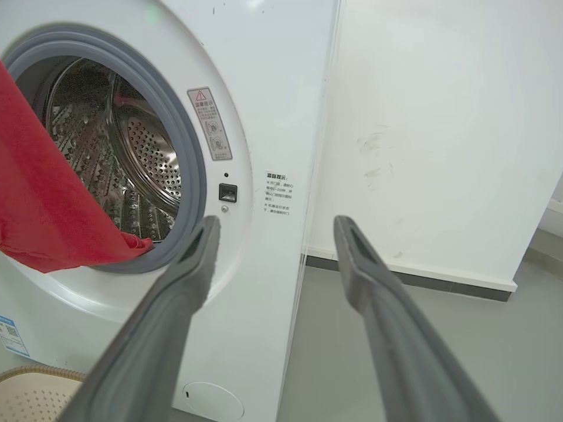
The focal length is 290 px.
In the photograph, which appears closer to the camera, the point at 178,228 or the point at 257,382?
the point at 178,228

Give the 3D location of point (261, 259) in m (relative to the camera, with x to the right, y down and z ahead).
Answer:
(-0.025, 0.060, 0.359)

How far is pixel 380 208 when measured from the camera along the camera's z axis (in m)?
0.933

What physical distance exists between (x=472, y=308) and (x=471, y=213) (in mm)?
311

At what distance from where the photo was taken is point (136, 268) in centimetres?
43.0

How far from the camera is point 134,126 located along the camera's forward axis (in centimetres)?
76.5

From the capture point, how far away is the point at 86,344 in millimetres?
513

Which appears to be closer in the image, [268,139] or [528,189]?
[268,139]

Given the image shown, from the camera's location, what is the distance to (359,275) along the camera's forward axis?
0.279 ft

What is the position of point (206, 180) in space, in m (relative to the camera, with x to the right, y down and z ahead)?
(-0.094, -0.038, 0.357)

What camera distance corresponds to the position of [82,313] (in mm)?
476

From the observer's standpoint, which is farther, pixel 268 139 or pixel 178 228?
pixel 178 228

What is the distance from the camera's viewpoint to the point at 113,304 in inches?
18.74

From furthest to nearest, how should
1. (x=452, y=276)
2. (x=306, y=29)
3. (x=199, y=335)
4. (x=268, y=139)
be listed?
(x=452, y=276)
(x=199, y=335)
(x=268, y=139)
(x=306, y=29)

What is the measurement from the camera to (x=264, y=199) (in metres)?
0.326

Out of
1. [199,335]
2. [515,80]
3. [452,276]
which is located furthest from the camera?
[452,276]

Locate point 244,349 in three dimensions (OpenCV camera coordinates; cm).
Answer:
(-5.6, 20.7, 43.1)

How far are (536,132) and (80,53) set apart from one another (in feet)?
3.356

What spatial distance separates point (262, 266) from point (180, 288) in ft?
0.947

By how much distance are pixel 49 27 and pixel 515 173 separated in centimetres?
106.4

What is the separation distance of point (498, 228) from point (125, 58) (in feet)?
3.405

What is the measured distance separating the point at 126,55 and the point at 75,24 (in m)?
0.073

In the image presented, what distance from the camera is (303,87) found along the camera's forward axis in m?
0.273
